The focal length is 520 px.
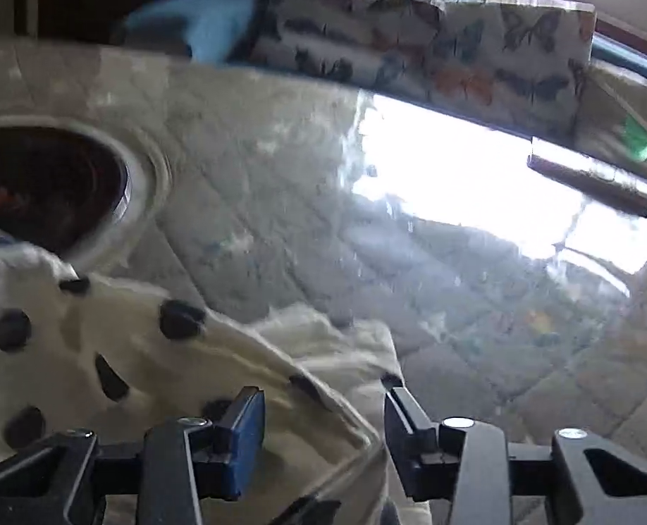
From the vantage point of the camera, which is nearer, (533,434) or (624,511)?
(624,511)

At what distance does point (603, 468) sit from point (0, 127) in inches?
17.94

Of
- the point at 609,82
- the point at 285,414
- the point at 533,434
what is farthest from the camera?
the point at 609,82

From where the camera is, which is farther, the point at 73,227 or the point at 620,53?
the point at 620,53

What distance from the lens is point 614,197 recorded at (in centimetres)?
46.5

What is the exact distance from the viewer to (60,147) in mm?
354

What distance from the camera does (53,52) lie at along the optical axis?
526 millimetres

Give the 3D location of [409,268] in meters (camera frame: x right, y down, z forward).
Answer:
(0.052, 0.003, 0.312)

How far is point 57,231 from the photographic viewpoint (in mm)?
279

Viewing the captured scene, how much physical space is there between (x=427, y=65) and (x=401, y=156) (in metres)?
1.239

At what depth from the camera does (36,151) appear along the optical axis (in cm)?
34.4

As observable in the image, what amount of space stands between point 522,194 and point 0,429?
0.418 m

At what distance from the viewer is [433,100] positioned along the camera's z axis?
1.489 metres

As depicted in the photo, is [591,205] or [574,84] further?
[574,84]

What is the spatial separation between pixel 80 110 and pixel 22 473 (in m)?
0.406

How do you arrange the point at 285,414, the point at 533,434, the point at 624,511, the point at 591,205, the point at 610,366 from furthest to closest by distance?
1. the point at 591,205
2. the point at 610,366
3. the point at 533,434
4. the point at 285,414
5. the point at 624,511

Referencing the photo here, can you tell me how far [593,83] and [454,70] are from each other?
1.579 feet

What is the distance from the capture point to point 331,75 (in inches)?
57.50

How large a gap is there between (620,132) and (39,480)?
5.759 feet

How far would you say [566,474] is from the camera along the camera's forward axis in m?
0.071

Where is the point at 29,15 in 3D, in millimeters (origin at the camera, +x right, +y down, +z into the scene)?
(-1394, -1178, 1987)

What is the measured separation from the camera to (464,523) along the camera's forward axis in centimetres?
6.1

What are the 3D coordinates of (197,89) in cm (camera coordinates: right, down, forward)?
(-12.3, -16.9, 48.0)
